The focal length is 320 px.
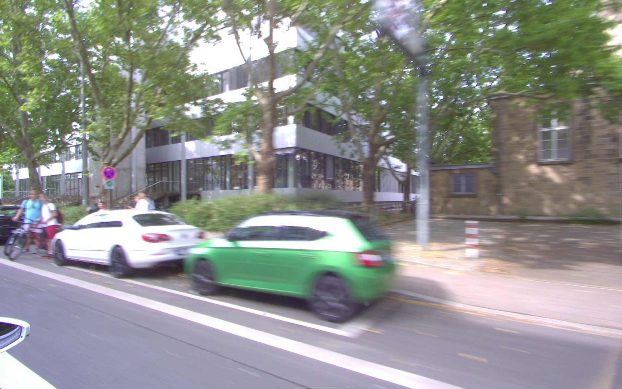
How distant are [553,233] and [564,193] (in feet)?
23.5

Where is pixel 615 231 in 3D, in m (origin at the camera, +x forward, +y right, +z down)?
(13.29, 12.71, 1.24)

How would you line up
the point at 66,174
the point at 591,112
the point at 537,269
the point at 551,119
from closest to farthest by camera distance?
the point at 537,269 → the point at 551,119 → the point at 591,112 → the point at 66,174

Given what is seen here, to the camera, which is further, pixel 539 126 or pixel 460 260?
pixel 539 126

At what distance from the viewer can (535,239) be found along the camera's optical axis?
1099 cm

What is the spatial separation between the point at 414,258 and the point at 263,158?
230 inches

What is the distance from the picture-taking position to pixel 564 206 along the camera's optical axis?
18.1 meters

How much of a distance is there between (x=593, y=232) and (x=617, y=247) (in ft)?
14.4

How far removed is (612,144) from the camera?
1698 cm

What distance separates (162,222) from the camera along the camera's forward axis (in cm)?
706

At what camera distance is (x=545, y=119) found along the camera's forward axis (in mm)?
16420

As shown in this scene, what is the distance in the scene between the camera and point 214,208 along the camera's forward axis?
1198 cm

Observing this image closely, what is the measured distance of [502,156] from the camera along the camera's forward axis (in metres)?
19.7

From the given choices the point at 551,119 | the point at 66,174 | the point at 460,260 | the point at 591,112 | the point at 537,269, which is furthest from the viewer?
the point at 66,174

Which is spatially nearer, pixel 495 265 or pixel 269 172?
pixel 495 265

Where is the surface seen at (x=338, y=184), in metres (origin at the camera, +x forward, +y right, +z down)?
(31.28, 2.61, -1.46)

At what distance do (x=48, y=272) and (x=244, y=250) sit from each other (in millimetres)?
5504

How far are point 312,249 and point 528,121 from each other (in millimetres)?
20146

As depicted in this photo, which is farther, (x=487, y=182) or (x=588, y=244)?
(x=487, y=182)

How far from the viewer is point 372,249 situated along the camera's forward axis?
163 inches

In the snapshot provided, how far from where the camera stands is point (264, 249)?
4.82 m

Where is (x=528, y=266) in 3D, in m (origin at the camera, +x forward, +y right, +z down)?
(7.14, 4.88, 1.43)

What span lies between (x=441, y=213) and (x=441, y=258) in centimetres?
1489
